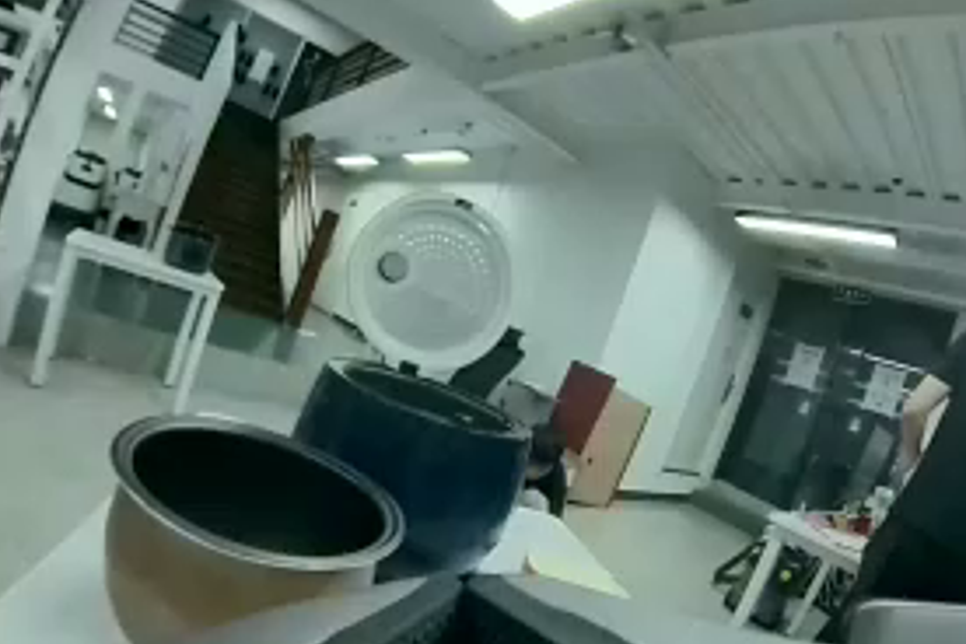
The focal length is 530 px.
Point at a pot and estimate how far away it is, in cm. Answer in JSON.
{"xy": [435, 446], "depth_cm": 52.9}
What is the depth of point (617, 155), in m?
4.113
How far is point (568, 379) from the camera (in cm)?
379.3
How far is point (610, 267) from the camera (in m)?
3.895
